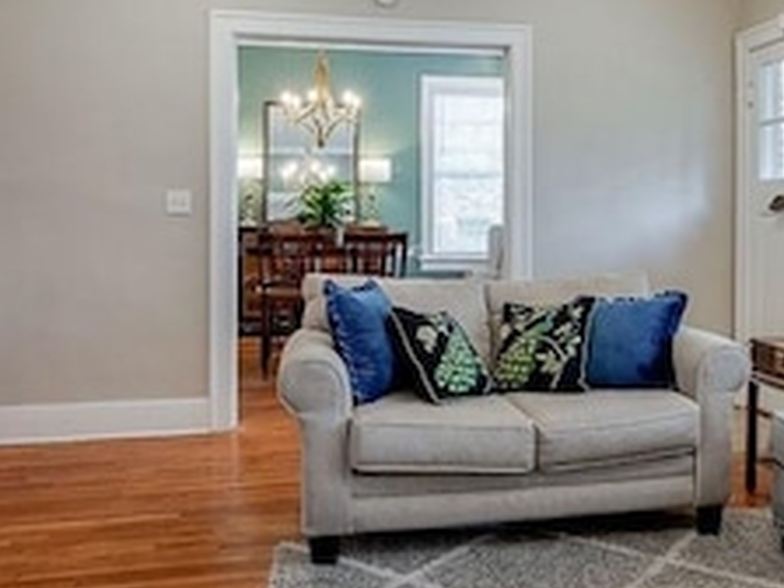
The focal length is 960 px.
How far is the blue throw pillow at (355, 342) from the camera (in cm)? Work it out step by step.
Endpoints: (355, 282), (367, 403)
Actual size ~ 40.7 cm
Size in the image = sqrt((367 - 355)**2 + (403 - 282)**2) = 122 px
Distance = focal length * actual size / size in the image = 960 * 40.7 / 122 = 320.3 cm
